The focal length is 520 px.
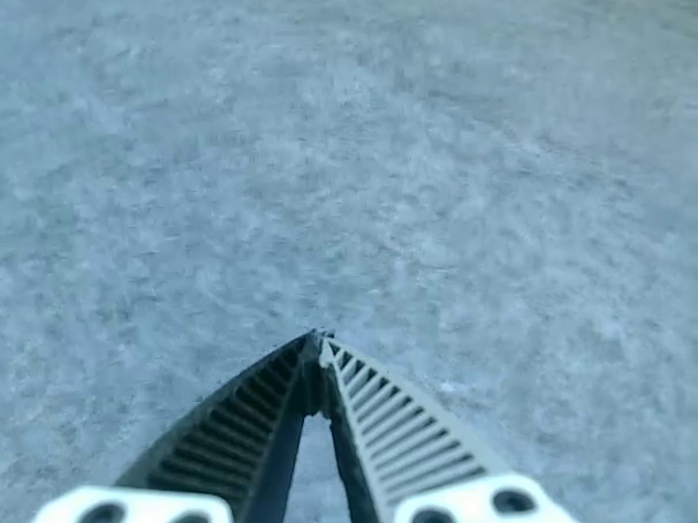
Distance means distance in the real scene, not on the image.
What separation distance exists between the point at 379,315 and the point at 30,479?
0.394 ft

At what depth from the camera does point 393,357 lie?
0.168 m

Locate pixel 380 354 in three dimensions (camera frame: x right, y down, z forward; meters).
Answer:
(0.010, 0.030, 0.169)

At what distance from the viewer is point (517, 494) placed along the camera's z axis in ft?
0.247

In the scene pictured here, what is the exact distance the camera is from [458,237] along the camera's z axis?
18.4 cm

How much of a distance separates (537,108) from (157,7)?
174 millimetres

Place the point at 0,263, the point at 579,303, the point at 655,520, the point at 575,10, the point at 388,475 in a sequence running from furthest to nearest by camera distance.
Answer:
the point at 575,10 → the point at 0,263 → the point at 579,303 → the point at 655,520 → the point at 388,475

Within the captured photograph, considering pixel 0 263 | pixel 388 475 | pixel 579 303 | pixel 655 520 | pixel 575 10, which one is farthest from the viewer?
pixel 575 10

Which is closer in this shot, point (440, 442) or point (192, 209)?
point (440, 442)

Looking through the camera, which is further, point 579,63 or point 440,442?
point 579,63

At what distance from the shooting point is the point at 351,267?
0.597ft

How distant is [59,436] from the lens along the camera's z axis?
0.166m

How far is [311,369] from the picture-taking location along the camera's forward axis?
0.115 meters

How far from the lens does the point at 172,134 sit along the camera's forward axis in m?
0.210

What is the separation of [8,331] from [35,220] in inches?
1.70

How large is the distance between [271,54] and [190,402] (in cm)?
14.6

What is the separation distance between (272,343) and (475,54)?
0.468 feet

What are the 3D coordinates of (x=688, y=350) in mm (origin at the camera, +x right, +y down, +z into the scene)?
(106, 28, 163)

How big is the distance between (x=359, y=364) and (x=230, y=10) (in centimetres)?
19.0

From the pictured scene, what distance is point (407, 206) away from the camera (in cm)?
19.0

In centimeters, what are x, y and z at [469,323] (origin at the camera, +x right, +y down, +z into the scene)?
(4.0, 2.0, 17.1)

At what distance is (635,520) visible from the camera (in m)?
0.146

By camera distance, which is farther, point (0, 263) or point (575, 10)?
point (575, 10)
